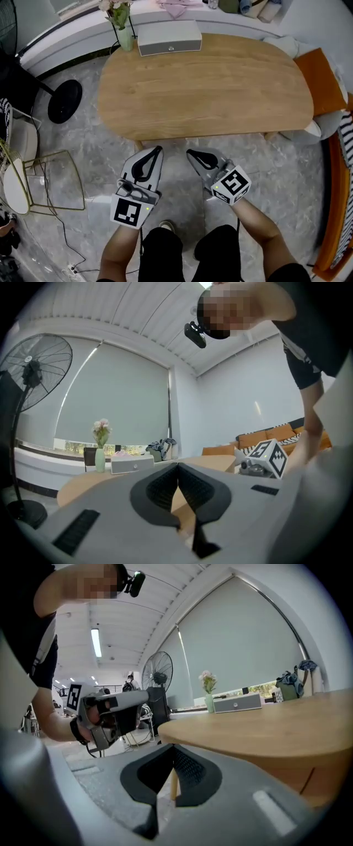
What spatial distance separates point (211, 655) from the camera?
108.4cm

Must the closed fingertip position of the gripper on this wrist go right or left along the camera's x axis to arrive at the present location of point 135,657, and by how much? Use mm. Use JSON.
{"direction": "left", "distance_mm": 1632}

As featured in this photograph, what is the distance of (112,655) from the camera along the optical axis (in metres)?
2.355

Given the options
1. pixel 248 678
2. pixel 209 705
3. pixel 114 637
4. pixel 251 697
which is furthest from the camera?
pixel 114 637

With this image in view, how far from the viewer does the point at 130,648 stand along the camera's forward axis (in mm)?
2341

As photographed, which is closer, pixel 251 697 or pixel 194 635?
pixel 251 697

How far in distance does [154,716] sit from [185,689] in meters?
0.786

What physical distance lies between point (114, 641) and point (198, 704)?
296.1cm

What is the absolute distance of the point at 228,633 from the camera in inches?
32.06

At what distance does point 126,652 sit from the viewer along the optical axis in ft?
8.239

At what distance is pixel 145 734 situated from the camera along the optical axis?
1258mm

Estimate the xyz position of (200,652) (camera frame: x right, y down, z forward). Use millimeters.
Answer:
(407, -848, 1244)

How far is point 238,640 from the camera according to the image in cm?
73.9

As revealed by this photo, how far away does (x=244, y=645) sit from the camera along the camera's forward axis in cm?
71.5

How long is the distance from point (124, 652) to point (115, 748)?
3.042 m

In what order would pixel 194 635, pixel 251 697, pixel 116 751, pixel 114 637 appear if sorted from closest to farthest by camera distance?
1. pixel 251 697
2. pixel 116 751
3. pixel 194 635
4. pixel 114 637

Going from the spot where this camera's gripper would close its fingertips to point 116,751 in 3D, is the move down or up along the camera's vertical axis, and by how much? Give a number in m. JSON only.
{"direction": "down", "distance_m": 0.667}

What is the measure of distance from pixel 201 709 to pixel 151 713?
861 millimetres

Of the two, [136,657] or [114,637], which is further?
[136,657]

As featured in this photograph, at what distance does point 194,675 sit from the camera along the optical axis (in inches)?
55.87

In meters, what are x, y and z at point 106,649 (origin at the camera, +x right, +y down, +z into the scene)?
(-2.297, -1.766, 1.993)

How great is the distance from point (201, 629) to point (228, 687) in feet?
3.617

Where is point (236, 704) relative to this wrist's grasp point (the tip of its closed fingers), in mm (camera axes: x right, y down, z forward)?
(286, -47, 227)

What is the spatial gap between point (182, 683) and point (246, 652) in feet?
3.972

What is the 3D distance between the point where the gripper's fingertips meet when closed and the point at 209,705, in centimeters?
45.4

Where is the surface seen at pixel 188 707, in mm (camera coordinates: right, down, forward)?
(251, 69, 1628)
